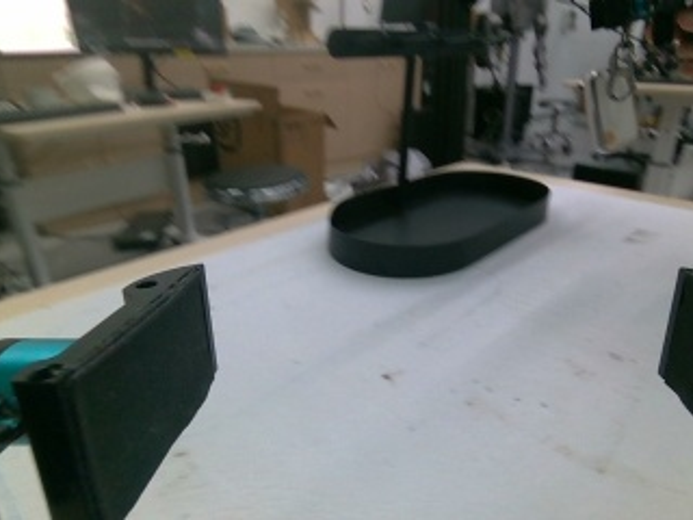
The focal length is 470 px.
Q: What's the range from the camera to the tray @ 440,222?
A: 0.52 m.
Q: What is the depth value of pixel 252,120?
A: 2.19 m.
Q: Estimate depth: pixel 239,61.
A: 2.38 m.
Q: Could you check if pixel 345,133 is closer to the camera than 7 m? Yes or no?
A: Yes.
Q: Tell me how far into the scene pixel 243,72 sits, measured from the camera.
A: 2.40 m.
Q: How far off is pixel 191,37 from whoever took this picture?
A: 1.83 m.
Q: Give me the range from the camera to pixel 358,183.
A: 2.76 m.
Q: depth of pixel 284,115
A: 2.12 m.
